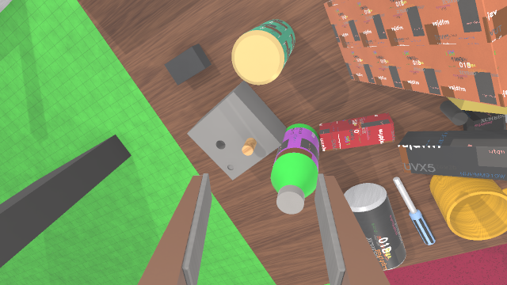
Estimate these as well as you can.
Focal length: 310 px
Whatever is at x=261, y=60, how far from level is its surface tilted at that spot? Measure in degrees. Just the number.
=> 0
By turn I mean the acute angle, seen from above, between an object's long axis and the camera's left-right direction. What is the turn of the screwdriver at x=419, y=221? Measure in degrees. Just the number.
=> 57
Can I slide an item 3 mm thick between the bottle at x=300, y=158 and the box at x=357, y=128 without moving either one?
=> yes
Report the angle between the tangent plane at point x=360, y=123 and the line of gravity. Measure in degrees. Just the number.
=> 0
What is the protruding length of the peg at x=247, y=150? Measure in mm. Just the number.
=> 24
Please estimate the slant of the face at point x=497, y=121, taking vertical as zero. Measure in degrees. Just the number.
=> 90
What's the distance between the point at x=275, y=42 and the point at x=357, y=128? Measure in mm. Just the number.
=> 183
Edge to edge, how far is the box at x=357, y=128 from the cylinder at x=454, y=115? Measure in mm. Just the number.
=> 64
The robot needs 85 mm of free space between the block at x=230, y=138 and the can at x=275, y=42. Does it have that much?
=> no
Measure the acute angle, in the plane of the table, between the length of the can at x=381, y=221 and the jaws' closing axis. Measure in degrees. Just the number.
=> 66
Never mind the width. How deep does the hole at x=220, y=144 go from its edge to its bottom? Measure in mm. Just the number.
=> 17
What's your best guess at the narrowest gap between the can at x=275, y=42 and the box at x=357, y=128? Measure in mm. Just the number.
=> 109
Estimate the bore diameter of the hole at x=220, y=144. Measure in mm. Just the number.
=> 14
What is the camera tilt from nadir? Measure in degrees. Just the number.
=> 28
